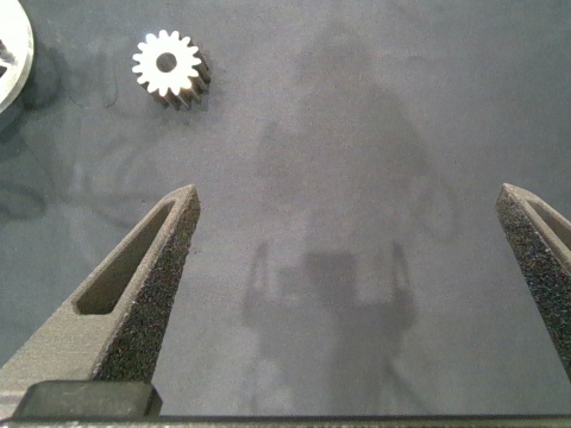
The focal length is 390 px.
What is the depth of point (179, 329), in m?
0.297
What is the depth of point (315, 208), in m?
0.305
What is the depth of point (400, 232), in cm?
30.4
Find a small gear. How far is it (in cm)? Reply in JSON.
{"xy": [170, 70], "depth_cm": 29.0}
